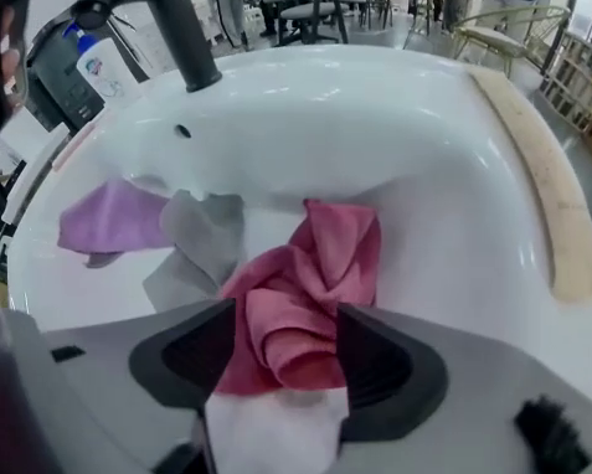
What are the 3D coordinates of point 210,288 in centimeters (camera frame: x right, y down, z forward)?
(-8.9, 5.5, 18.4)

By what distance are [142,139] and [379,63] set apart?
0.290 m

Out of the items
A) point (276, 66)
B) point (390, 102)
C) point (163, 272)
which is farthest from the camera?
point (163, 272)

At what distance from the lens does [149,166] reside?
229 millimetres

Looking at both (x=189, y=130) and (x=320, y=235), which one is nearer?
(x=320, y=235)

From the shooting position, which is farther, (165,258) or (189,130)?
(165,258)

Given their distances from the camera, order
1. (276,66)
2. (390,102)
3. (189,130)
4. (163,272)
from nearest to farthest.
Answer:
(390,102) → (276,66) → (189,130) → (163,272)

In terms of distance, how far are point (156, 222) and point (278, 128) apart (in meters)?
0.211

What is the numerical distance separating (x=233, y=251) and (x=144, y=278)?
13.3 centimetres

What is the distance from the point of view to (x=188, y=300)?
7.16 inches

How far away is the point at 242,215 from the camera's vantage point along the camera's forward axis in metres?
0.218

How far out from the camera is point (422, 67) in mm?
105

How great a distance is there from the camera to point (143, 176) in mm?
250

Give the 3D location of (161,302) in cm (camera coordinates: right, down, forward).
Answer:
(-15.1, 7.8, 18.3)

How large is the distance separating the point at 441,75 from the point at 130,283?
1.336ft

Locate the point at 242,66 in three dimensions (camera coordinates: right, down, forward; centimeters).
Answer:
(-5.7, -18.3, 14.8)

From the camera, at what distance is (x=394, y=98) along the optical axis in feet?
0.324

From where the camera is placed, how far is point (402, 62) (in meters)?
0.111

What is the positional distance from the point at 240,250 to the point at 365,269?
12.4 cm

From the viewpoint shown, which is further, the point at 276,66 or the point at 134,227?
the point at 134,227

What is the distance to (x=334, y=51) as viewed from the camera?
0.130m

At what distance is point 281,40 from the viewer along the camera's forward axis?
93.6cm

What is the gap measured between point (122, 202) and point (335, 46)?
34.6cm
